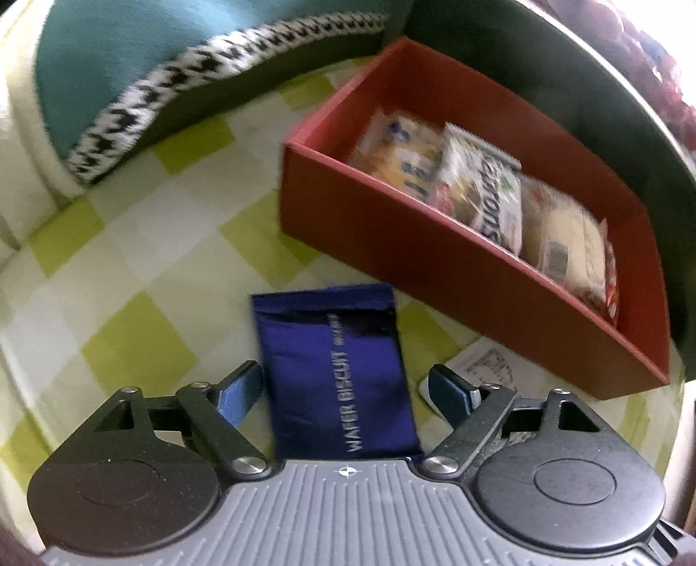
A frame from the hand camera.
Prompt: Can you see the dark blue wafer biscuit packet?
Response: yes

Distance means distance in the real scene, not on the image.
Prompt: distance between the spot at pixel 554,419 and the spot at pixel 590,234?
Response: 6.4 inches

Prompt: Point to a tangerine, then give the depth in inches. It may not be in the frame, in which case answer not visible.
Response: not visible

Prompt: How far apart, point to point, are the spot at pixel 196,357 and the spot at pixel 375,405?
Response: 3.7 inches

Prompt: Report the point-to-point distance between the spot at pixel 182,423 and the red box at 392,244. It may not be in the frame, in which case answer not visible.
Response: 4.7 inches

